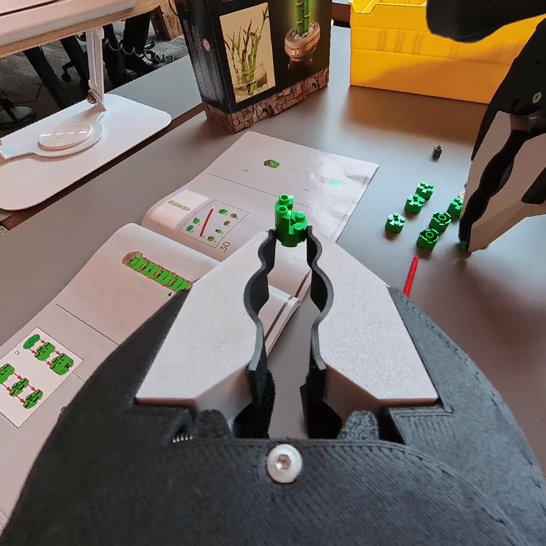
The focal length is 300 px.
[request] Depth to the white document stand at [59, 142], please. Answer in inches. No need to be exact.
[reply] 15 in
[request] Quick one: the yellow bin at [417, 43] nearer the lens than the small green brick assembly at [289, 220]?
[reply] No
[request] How far is the spot at pixel [353, 304] from where the picture was taken, in inches? No need to be exact.
[reply] 3 in
[request] What is the distance between the black set box at [257, 13] and the open instruction booklet at [101, 295], measured point to point, in inches? No need to be exact.
[reply] 13 in
[request] The spot at pixel [135, 542] — depth, in inches? No need to be exact.
[reply] 2 in
[request] What's the distance to the open instruction booklet at [101, 295] from the camera position, in inches? No need to be exact.
[reply] 10 in
[request] I'm trying to figure out if the spot at pixel [338, 526] or the black set box at [257, 13] is closer to the camera. Which?
[reply] The spot at pixel [338, 526]
[request] From the camera's point of view, is the spot at pixel [23, 89] or the spot at pixel [50, 387] farther away?
[reply] The spot at pixel [23, 89]
